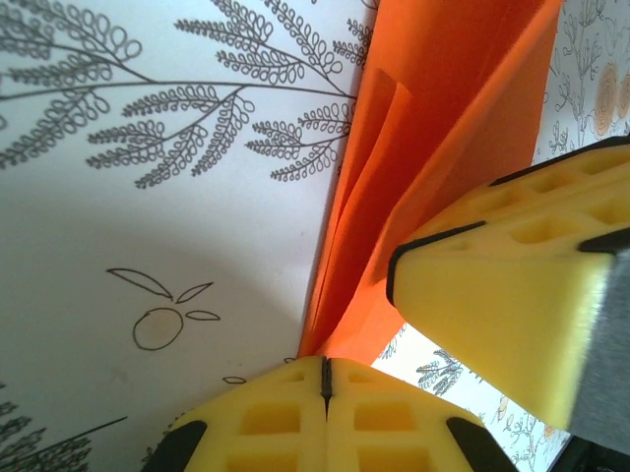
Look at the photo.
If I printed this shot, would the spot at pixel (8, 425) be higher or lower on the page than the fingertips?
Lower.
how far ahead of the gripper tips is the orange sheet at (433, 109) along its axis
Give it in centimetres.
Approx. 4.2 cm.
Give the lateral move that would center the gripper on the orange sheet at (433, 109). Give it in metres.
Right 0.030 m.
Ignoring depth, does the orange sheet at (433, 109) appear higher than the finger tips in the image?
Yes.
